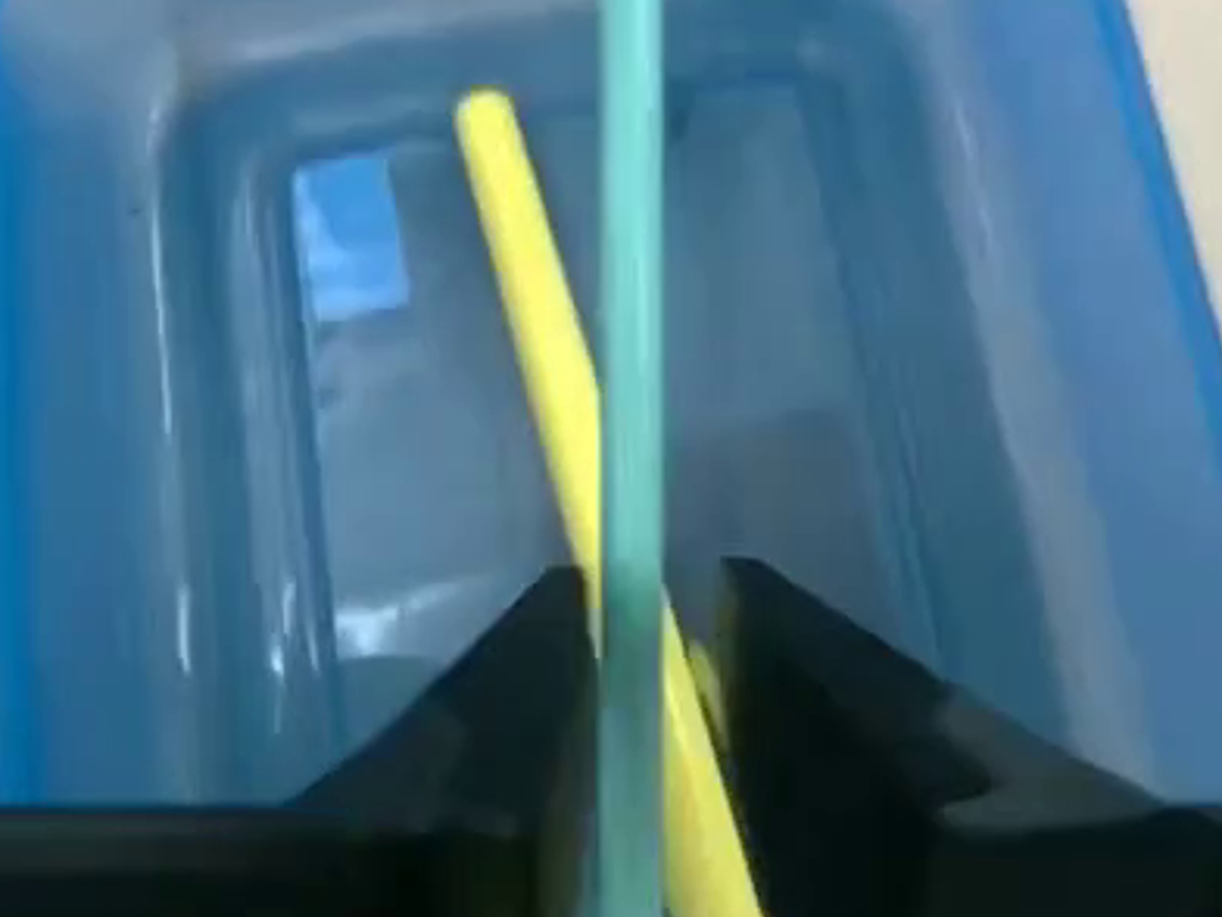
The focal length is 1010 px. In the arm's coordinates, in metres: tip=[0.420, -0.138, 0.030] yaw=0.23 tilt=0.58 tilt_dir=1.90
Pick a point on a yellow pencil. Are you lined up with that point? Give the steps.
Yellow pencil: pixel (543, 357)
Going straight down, the gripper lands at: (648, 607)
Offset right in the image ≈ -0.013 m
Offset up in the image ≈ 0.034 m
Image right, in the arm's axes = (cos(yaw), sin(yaw)) = (cos(0.23), sin(0.23)) = (0.974, 0.228)
Image up, in the arm's axes = (-sin(yaw), cos(yaw)) = (-0.228, 0.974)
Move = offset right × image right + offset up × image up = -0.013 × (0.974, 0.228) + 0.034 × (-0.228, 0.974) = (-0.020, 0.030) m
Target = tip + move = (0.420, -0.138) + (-0.020, 0.030) = (0.400, -0.108) m
Length of the move = √((-0.020)² + 0.030²) = 0.036 m
Lined up (within 0.02 m)? 0.036 ≥ 0.02, so no
